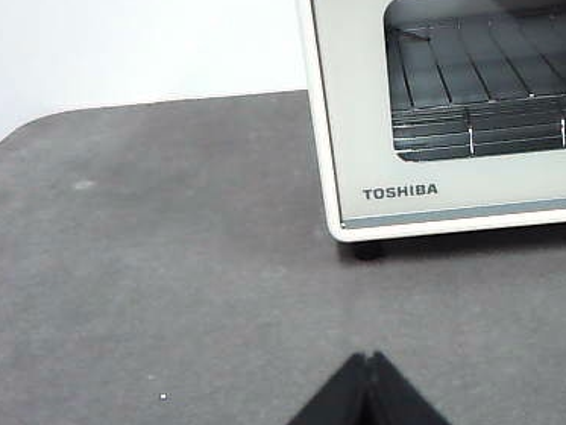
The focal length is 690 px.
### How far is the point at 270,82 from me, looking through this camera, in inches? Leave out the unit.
29.8

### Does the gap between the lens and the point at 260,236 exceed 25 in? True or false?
False.

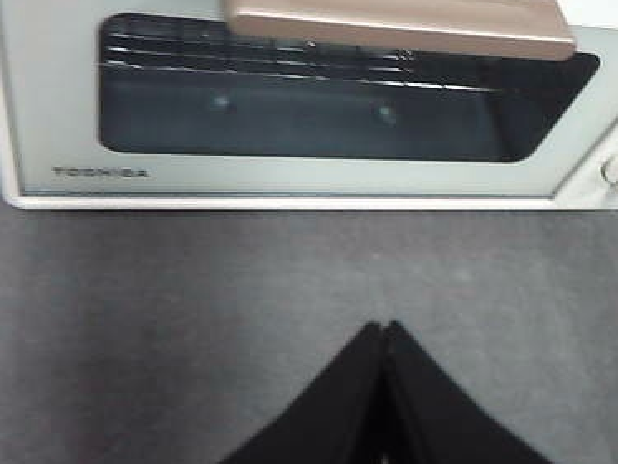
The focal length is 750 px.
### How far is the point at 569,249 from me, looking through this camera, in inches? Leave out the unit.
18.7

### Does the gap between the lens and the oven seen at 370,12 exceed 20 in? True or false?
False.

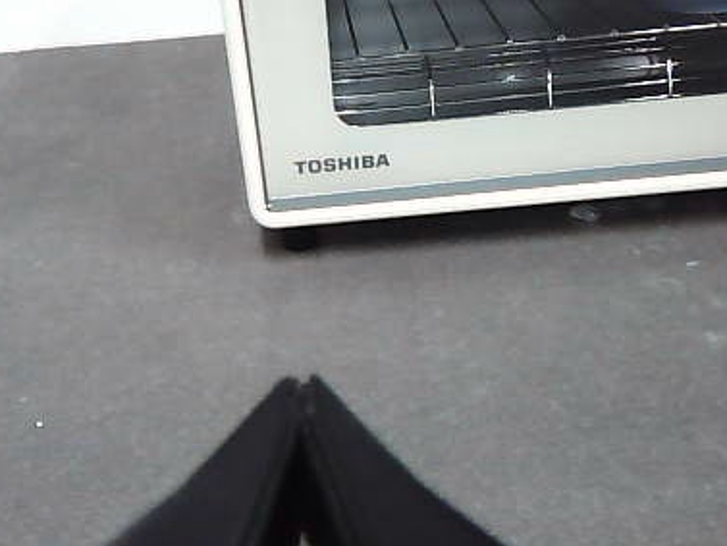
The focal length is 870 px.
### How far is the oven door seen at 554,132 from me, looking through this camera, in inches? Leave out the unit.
15.0

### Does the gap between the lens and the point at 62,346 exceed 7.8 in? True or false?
True.

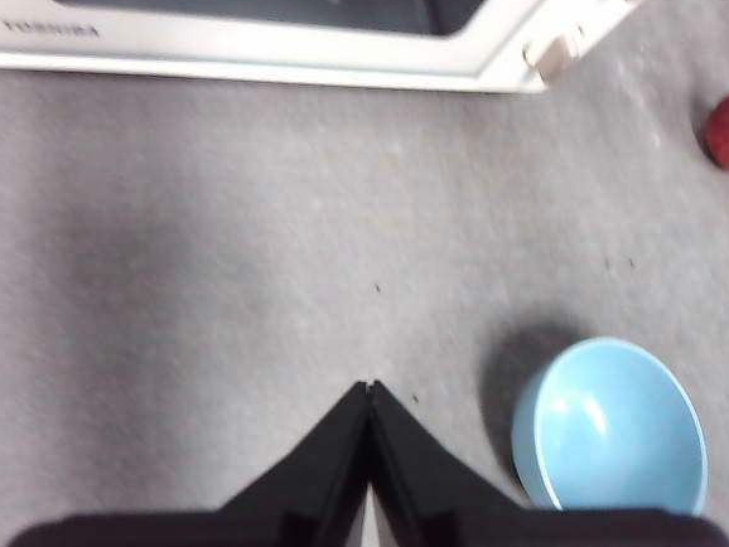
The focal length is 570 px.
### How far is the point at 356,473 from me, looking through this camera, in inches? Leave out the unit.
4.0

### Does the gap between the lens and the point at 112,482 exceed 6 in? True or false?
True.

